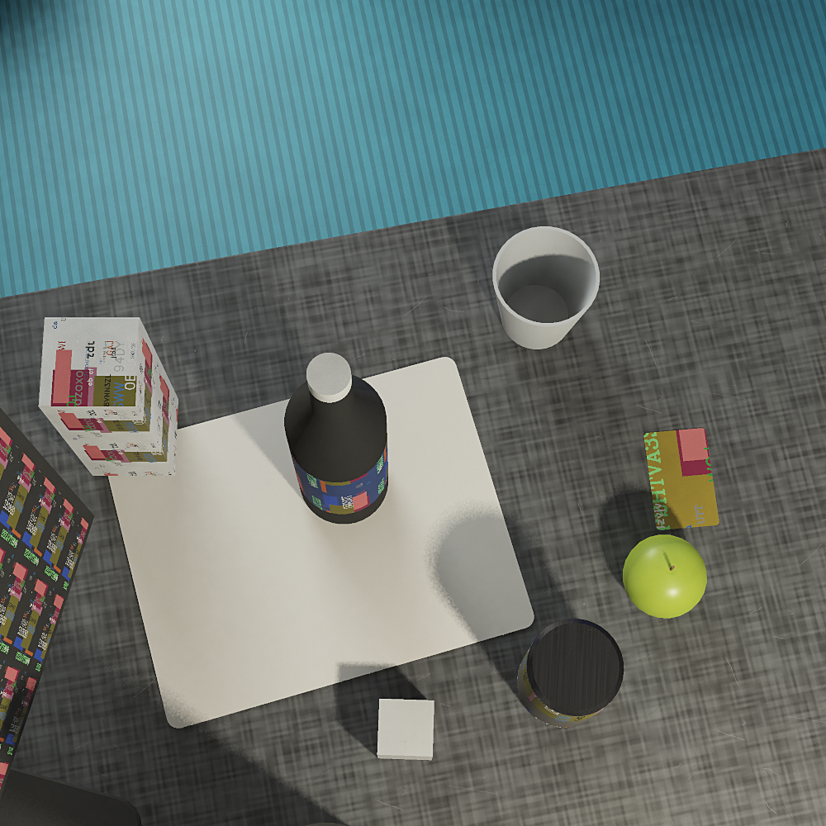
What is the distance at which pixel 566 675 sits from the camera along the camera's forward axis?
3.869 ft

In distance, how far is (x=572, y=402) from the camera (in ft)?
4.444

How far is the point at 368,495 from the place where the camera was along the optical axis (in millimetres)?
1250

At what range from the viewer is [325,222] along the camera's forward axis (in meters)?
2.063

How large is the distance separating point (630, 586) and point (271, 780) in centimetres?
33.2

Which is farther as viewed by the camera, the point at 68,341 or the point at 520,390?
the point at 520,390

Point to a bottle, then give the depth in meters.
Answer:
(338, 442), 1.117 meters

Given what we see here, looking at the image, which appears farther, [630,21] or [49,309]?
[630,21]

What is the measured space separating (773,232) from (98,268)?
0.977 m

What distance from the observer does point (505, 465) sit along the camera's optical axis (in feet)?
4.390

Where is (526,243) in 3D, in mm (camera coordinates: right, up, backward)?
(95, 143, -1309)

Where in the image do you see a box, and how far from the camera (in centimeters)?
[109,396], 113.1 centimeters

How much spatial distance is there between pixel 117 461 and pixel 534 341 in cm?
36.5

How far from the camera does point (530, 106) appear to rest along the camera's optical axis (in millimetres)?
2113

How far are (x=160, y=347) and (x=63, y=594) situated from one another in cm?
29.9

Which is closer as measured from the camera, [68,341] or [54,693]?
[68,341]

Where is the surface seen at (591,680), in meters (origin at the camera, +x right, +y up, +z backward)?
(0.135, -0.202, -1.178)

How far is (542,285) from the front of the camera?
1380 millimetres

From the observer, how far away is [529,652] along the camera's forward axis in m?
1.187
